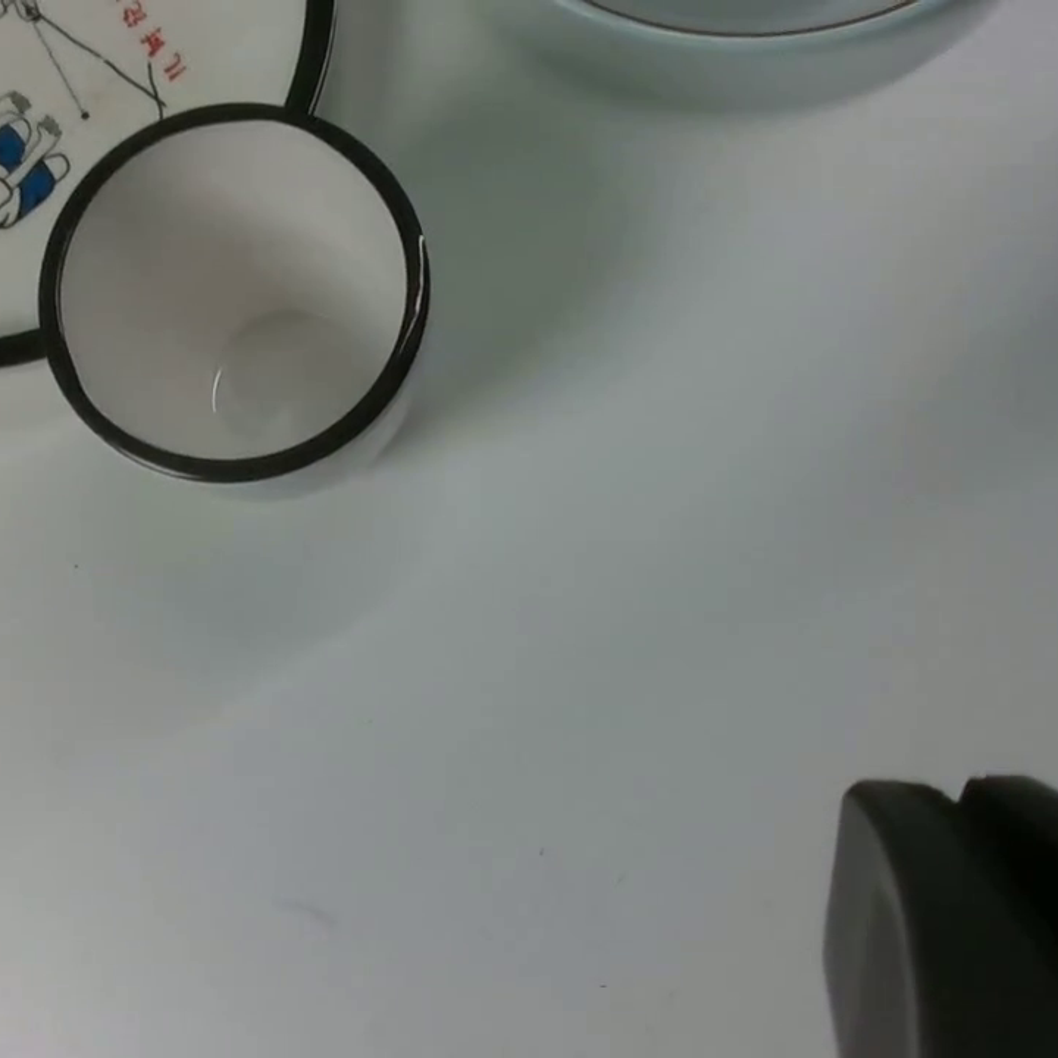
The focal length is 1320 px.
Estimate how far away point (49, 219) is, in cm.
34.0
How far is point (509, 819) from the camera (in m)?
0.31
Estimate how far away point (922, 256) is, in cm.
32.9
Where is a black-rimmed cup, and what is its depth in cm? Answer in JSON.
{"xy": [235, 262], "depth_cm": 30.4}
